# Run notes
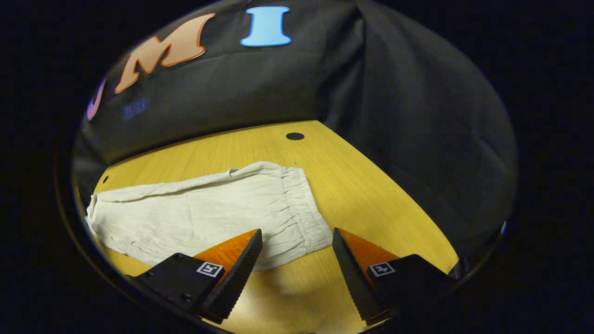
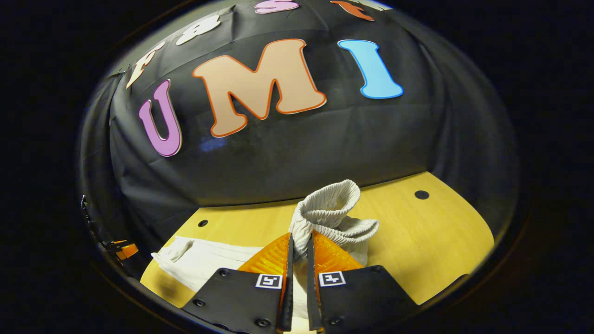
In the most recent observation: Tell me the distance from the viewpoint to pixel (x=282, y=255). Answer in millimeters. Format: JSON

{"answer_mm": 92}

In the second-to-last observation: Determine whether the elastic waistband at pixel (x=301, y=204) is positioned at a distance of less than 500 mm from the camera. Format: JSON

{"answer": true}

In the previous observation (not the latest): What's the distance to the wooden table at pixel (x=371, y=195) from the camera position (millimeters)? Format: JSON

{"answer_mm": 235}

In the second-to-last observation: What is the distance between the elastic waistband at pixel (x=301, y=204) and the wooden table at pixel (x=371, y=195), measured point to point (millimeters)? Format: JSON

{"answer_mm": 128}

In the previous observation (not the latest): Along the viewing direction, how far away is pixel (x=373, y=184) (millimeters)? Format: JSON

{"answer_mm": 259}

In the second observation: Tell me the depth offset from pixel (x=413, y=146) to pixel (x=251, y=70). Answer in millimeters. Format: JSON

{"answer_mm": -113}

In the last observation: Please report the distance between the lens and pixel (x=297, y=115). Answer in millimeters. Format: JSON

{"answer_mm": 408}

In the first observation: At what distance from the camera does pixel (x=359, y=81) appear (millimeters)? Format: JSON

{"answer_mm": 531}

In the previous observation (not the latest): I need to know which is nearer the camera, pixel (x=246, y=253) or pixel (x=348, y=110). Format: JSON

{"answer": "pixel (x=246, y=253)"}

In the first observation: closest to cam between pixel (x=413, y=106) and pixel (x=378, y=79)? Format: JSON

{"answer": "pixel (x=413, y=106)"}

